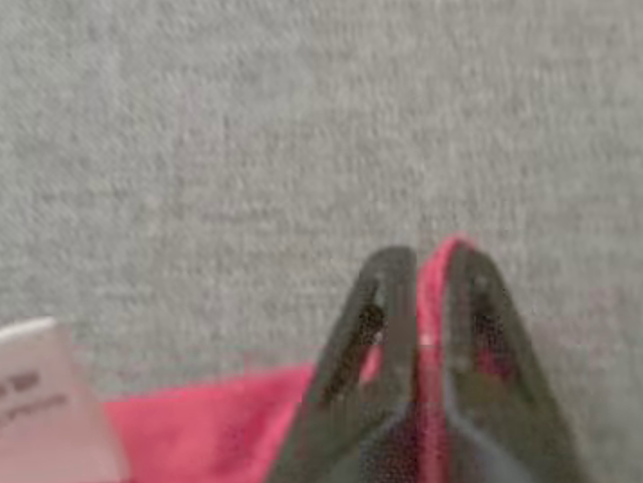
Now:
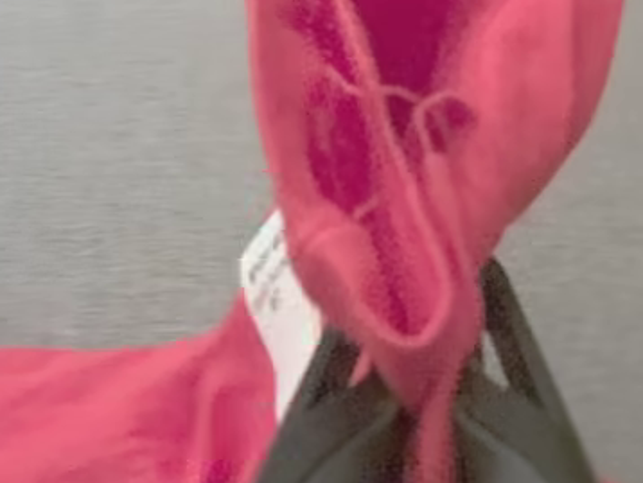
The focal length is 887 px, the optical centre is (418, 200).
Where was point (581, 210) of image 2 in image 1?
out of view
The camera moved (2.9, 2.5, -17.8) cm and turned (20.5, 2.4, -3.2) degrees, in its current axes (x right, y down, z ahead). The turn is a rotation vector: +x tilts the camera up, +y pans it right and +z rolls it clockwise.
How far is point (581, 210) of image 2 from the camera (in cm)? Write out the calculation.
In image 1: out of view, so can't triangulate
Estimated depth ≈ 30.7 cm
